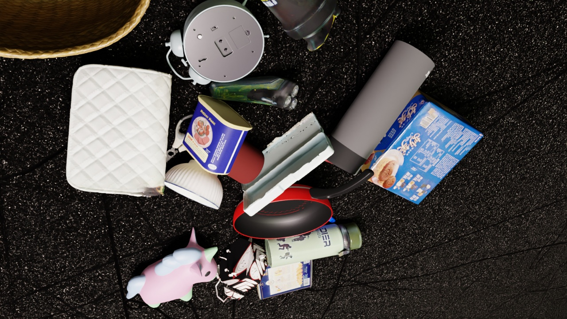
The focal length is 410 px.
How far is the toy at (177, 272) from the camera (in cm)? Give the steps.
Opposite edges: (146, 303), (216, 246)
Physical size across the view: about 20.0 cm
Size in the image = sqrt((216 - 146)^2 + (303 - 246)^2) = 90 px
Depth = focal length * physical size / size in the image = 410 * 20.0 / 90 = 91.1 cm
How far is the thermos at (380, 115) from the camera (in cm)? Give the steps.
Opposite edges: (417, 49), (335, 165)
Physical size across the view: about 25.9 cm
Size in the image = sqrt((417 - 335)^2 + (165 - 49)^2) = 142 px
Depth = focal length * physical size / size in the image = 410 * 25.9 / 142 = 74.8 cm
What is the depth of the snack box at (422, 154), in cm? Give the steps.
Opposite edges: (453, 111), (392, 193)
Physical size across the view: about 21.5 cm
Size in the image = sqrt((453 - 392)^2 + (193 - 111)^2) = 102 px
Depth = focal length * physical size / size in the image = 410 * 21.5 / 102 = 86.4 cm
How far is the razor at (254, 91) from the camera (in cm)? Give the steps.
Opposite edges: (209, 85), (296, 98)
Physical size across the view: about 15.1 cm
Size in the image = sqrt((296 - 209)^2 + (98 - 85)^2) = 88 px
Depth = focal length * physical size / size in the image = 410 * 15.1 / 88 = 70.4 cm
